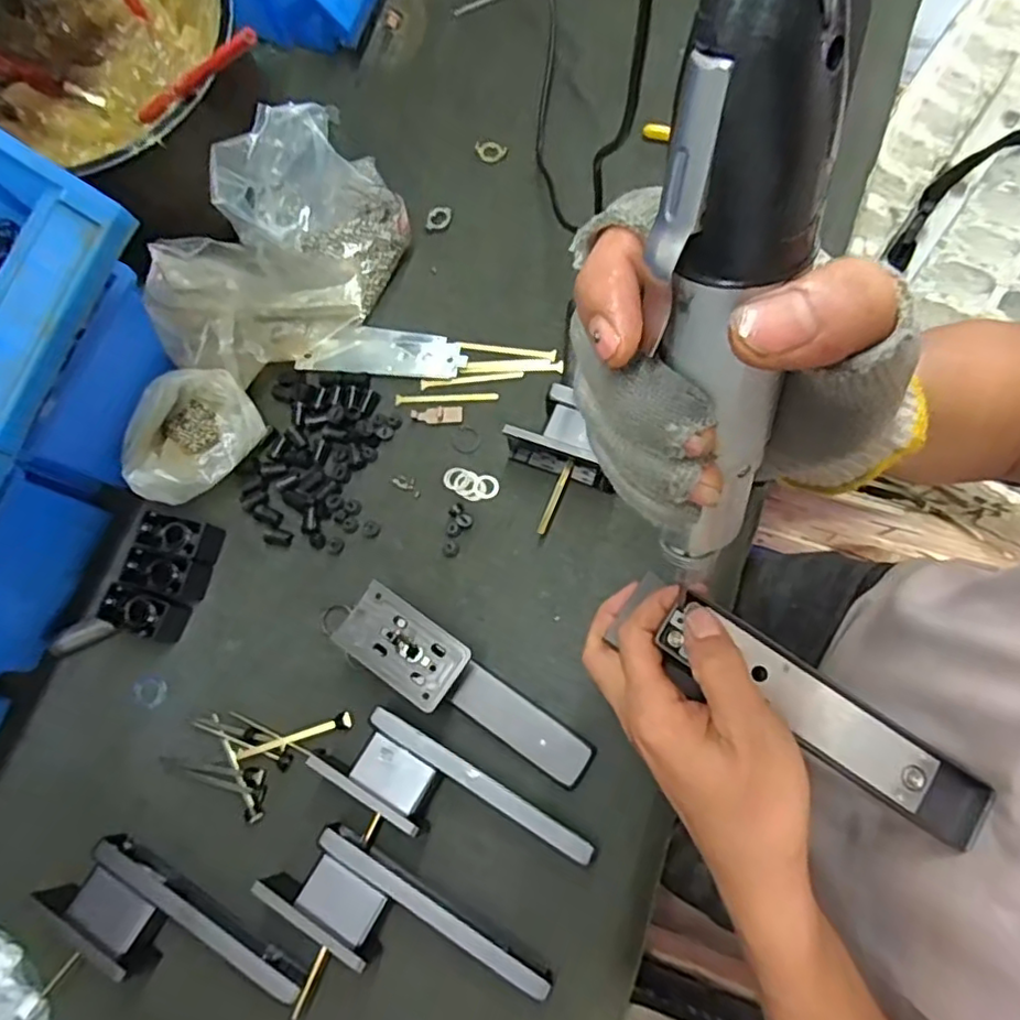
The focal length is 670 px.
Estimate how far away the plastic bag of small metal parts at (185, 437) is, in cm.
51.3
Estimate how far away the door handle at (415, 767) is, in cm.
43.5
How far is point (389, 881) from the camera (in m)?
0.396
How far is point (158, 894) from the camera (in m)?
0.412
